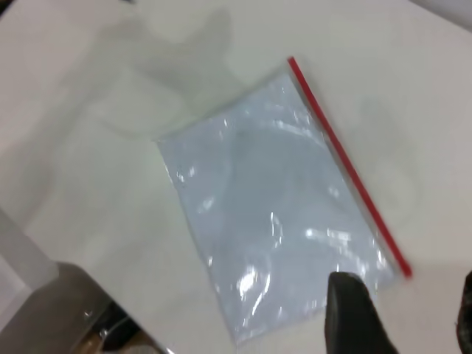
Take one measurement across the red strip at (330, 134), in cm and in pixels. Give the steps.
Actual size ≈ 32.7 cm
Endpoints: (288, 58), (410, 276)
Apparent size = √((410 - 288)² + (276 - 58)²) = 250 px
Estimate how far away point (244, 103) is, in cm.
63.5
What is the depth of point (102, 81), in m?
0.717
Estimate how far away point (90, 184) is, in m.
0.681
